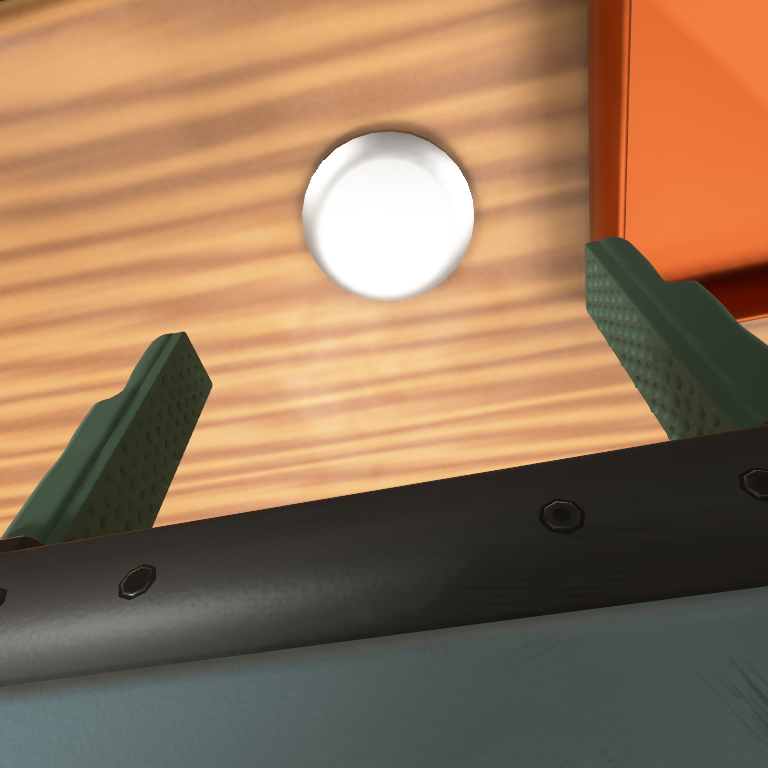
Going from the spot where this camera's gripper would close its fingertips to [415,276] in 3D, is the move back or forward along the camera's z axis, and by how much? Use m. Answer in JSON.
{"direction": "forward", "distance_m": 0.067}

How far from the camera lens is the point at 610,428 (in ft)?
0.90

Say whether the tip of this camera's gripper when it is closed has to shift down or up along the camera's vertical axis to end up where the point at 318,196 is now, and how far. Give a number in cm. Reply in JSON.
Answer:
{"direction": "up", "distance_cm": 5.1}

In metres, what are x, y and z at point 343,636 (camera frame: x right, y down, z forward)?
(-0.004, 0.025, 0.053)

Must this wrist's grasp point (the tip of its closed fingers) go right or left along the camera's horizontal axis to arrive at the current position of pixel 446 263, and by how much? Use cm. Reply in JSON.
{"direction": "right", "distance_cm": 2.5}

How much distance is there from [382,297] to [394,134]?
0.207 feet

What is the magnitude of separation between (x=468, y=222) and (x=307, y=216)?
0.202 ft

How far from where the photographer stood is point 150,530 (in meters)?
0.07

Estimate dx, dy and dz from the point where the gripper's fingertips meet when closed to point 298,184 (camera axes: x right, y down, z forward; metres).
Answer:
(-0.032, -0.057, 0.052)

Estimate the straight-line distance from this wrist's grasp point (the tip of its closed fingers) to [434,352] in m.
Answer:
0.10

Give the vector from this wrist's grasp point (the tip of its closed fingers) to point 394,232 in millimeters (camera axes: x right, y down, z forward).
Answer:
(4, -40, 56)

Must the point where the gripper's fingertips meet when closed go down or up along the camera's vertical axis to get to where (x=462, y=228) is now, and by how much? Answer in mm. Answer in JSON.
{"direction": "up", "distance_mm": 42}

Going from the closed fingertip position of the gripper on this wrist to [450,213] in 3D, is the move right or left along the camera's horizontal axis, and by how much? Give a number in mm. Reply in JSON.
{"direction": "right", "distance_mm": 25}

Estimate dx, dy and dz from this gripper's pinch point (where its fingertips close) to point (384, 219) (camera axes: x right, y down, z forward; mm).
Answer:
(0, -44, 53)

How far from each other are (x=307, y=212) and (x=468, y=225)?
0.202ft

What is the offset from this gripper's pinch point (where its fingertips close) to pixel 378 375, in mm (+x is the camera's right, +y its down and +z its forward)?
(-2, 14, 104)

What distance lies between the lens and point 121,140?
19.5 centimetres

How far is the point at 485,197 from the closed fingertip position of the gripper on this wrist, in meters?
0.09

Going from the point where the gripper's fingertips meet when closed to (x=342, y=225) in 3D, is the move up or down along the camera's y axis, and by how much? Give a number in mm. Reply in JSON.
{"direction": "up", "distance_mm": 42}

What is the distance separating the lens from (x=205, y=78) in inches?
7.22
